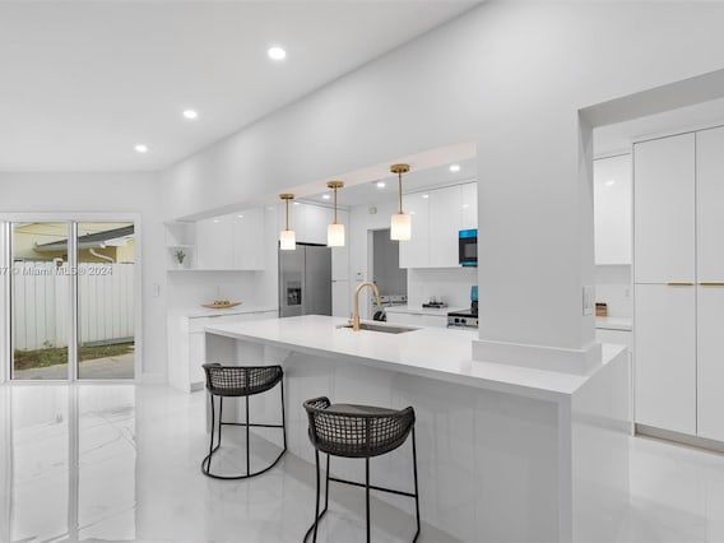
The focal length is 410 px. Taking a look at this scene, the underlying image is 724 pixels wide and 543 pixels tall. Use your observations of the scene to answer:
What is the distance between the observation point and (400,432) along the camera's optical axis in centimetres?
195

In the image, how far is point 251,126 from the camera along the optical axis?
11.9 feet

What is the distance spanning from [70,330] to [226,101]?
4009mm

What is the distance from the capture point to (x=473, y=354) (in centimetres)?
213

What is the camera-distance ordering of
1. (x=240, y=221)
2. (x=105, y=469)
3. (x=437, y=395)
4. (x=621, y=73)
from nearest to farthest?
(x=621, y=73) → (x=437, y=395) → (x=105, y=469) → (x=240, y=221)

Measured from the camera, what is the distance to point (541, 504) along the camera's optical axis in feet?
5.91

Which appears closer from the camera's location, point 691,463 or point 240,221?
point 691,463

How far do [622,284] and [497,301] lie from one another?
2827 millimetres

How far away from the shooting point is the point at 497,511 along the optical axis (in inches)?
76.6

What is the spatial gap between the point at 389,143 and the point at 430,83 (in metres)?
0.40

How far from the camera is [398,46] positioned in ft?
8.07

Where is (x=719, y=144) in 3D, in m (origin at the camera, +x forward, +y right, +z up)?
(3.13, 2.68, 0.95)

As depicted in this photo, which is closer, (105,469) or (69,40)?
(69,40)

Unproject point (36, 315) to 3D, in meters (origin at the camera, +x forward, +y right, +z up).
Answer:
(5.29, -4.23, -0.57)

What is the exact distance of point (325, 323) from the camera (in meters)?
3.68

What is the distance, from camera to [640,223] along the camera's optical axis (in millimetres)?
3462

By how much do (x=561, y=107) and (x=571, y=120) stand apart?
82 mm

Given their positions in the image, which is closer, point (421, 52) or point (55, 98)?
point (421, 52)

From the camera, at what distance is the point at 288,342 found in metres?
2.70

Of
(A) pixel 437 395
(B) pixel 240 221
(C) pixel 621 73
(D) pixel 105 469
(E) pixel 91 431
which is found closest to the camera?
(C) pixel 621 73

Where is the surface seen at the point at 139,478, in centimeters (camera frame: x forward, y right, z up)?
(274, -149, -139)

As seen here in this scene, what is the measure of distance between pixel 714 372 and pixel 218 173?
14.8 ft

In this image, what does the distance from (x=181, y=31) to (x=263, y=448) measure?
2886 millimetres
